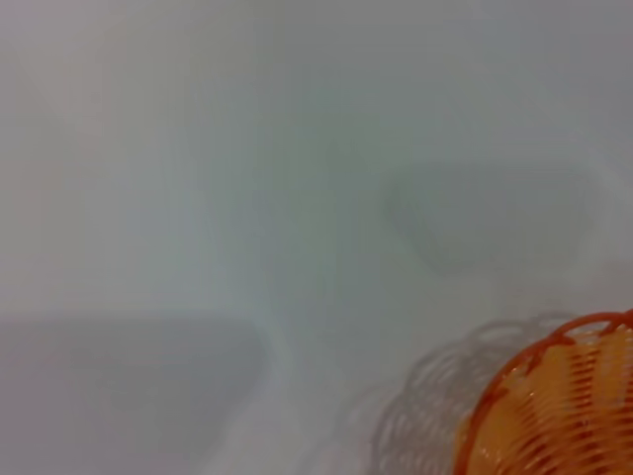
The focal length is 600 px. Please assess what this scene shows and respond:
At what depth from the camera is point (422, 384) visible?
0.781 ft

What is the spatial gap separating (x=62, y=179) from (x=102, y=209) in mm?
20

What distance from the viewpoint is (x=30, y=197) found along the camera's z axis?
23.3cm

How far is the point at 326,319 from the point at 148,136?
108 mm

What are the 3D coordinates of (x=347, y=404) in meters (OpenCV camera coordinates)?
(0.014, 0.062, 0.227)

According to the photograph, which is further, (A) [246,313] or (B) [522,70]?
(B) [522,70]

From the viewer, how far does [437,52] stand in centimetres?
31.7

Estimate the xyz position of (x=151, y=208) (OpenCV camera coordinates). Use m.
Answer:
(-0.063, -0.013, 0.242)

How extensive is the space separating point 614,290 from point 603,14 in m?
0.182

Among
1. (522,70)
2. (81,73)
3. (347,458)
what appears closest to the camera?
(347,458)

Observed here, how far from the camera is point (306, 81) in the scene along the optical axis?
0.289 metres

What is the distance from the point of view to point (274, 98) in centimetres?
28.1

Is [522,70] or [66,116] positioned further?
[522,70]

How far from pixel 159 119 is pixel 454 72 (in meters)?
0.153

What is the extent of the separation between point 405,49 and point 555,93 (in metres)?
0.084

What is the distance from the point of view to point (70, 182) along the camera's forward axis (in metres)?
0.240

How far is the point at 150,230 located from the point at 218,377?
0.064 m

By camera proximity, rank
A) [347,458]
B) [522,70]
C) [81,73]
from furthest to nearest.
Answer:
[522,70], [81,73], [347,458]

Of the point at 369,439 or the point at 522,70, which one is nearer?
the point at 369,439

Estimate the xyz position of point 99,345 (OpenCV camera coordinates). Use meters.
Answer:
(-0.075, 0.038, 0.216)

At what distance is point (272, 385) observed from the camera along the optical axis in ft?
0.732

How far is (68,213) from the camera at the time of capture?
0.235 m

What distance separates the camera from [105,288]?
0.225 m
